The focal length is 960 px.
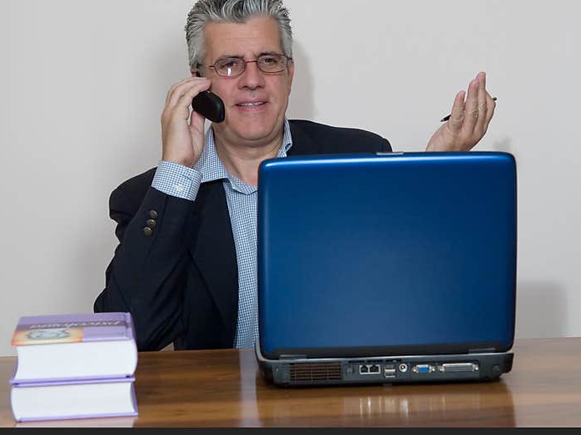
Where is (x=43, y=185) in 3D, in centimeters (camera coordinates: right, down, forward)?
(-79, -10, 305)

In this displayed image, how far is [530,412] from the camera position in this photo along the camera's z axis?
4.63 feet

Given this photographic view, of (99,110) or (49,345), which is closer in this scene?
(49,345)

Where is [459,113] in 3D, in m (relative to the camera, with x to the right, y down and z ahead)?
(0.39, -0.24, 2.18)

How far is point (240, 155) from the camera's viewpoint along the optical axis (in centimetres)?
247

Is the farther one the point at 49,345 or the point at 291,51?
the point at 291,51

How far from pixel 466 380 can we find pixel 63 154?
1.84 meters

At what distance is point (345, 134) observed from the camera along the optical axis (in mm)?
2517

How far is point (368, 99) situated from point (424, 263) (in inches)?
64.5

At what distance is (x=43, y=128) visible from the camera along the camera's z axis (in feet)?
9.88

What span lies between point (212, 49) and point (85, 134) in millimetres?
768

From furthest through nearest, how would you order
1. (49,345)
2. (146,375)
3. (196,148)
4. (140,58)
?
(140,58) > (196,148) > (146,375) > (49,345)

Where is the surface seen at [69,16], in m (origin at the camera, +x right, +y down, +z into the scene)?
(-0.69, -0.63, 2.97)

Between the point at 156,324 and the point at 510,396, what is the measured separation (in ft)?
2.67

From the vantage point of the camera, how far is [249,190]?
7.82ft

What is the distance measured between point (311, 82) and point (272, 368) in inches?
65.3

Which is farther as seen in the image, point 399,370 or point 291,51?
point 291,51

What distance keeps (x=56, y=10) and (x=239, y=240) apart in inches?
44.6

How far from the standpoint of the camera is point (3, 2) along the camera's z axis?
2.96 metres

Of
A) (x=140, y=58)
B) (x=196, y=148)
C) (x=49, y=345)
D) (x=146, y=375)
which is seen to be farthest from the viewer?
(x=140, y=58)

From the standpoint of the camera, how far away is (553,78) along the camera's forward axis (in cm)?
308

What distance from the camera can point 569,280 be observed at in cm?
321
